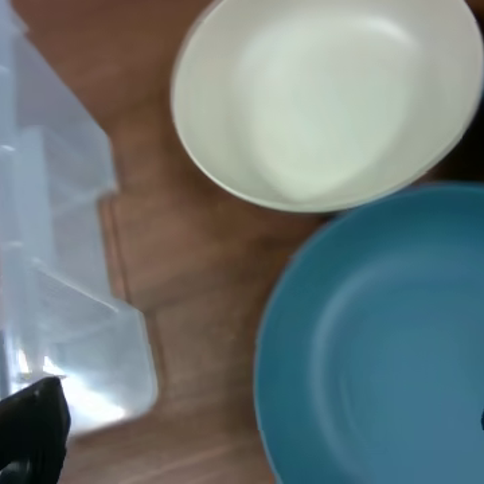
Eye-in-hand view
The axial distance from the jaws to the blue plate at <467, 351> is 5.2 inches.
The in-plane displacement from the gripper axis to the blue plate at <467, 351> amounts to 4.1 inches right and 3.7 inches down.
